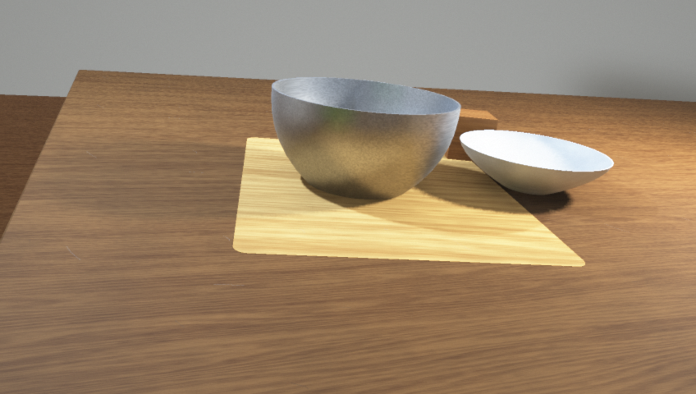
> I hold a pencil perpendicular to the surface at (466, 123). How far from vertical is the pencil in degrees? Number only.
90
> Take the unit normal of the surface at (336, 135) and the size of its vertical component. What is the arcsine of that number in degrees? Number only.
8
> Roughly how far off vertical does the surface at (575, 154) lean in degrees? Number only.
40
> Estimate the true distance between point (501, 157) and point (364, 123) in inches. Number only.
10.0
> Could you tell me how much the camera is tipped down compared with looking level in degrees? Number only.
19
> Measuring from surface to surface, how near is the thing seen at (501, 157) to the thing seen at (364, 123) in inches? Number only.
1.1
